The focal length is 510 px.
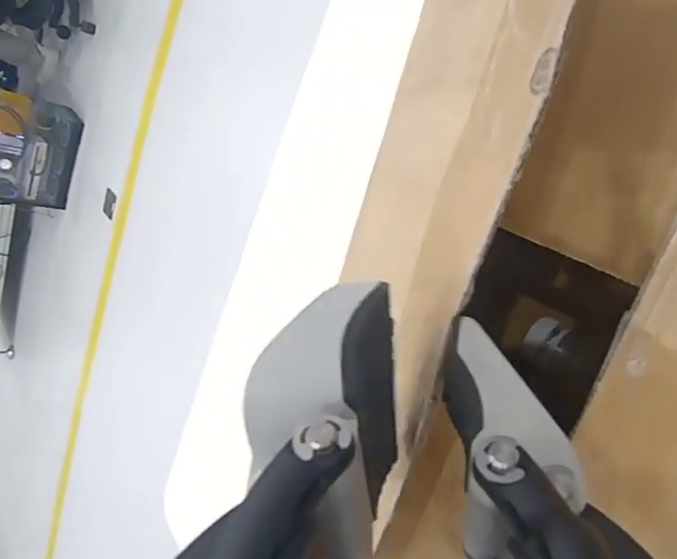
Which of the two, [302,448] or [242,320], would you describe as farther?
[242,320]

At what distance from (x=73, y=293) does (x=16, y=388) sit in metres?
1.05

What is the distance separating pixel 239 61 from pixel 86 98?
4.076 ft

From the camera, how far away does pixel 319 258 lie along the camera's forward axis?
49.5 centimetres

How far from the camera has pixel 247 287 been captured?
1.884 ft

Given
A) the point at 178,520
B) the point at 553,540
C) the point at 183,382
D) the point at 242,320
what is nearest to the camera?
the point at 553,540

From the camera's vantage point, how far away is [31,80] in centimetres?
303.8

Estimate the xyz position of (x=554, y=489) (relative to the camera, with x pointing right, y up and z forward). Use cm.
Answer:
(3.6, -3.5, 7.8)

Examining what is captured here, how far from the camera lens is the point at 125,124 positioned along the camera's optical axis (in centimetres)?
233.9

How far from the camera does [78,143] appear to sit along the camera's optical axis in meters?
2.71

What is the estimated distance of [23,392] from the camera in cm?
315.1

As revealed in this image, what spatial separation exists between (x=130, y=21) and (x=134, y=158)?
23.58 inches

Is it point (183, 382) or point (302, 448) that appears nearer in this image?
point (302, 448)

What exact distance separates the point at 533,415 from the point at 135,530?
2.46 meters

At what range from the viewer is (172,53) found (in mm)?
2082

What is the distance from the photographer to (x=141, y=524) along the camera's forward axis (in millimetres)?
2109

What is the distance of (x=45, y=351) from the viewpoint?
9.569ft

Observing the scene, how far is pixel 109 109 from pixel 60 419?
1.56 m

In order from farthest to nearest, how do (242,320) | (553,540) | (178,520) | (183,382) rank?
(183,382) > (178,520) > (242,320) > (553,540)

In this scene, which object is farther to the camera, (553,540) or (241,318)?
(241,318)

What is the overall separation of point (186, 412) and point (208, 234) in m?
0.65

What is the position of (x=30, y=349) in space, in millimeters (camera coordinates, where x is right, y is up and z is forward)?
(-1754, -403, 3096)

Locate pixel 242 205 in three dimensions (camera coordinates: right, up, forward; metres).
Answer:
(-0.301, 0.233, 1.709)
